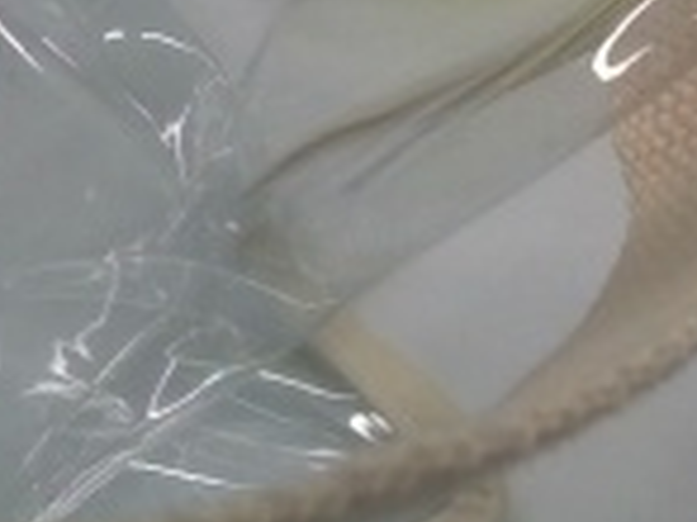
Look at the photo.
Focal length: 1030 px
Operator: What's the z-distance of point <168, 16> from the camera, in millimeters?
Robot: 268
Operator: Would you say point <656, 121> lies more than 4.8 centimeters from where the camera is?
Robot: yes
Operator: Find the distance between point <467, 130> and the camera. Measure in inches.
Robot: 9.7
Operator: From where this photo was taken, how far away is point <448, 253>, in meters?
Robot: 0.220
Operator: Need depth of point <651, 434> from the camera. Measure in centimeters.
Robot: 19.4
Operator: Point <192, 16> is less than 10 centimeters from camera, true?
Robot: no
